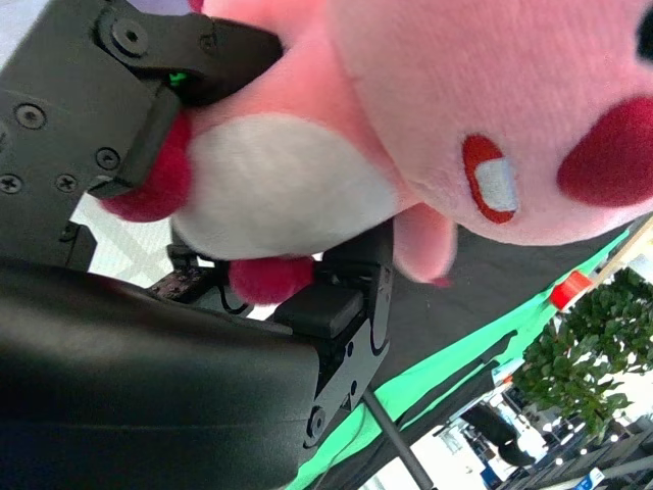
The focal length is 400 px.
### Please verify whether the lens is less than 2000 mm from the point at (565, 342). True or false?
False

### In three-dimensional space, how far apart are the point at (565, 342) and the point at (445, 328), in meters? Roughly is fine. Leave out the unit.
3.02

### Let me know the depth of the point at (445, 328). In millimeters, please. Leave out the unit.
757

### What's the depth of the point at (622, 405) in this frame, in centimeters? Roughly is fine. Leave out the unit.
298

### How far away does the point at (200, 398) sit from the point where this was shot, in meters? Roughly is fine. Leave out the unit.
0.06

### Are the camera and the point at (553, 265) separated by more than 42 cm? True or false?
True

